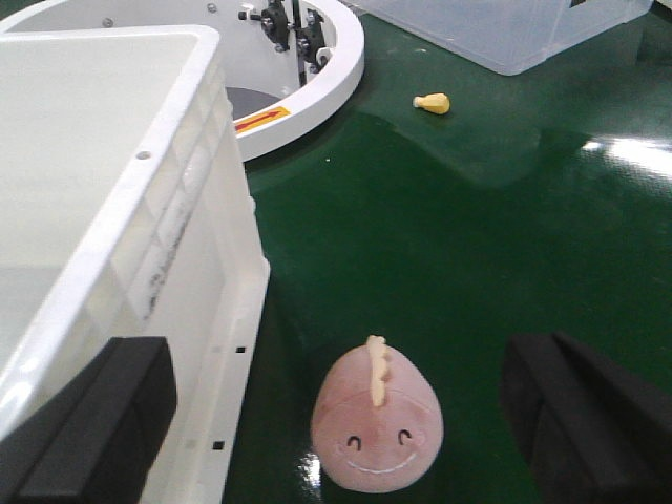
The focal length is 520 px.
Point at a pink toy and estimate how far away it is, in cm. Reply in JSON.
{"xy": [378, 421], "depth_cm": 29.9}
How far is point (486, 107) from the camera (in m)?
0.654
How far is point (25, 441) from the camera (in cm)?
8.0
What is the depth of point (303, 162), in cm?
59.5
